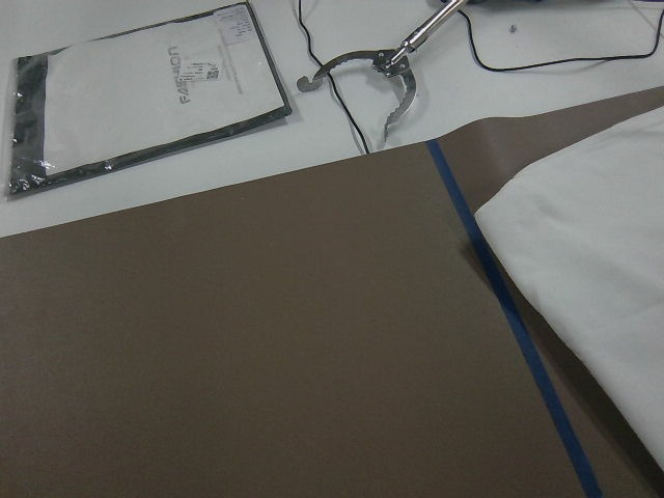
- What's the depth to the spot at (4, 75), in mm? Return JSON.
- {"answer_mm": 698}
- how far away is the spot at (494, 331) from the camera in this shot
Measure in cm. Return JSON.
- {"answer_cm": 35.2}
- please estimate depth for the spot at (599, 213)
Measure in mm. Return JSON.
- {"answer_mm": 386}
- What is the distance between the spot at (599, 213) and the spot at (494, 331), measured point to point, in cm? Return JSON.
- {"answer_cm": 13.5}
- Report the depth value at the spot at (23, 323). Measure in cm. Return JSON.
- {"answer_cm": 37.7}
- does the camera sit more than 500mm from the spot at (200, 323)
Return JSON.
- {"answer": false}
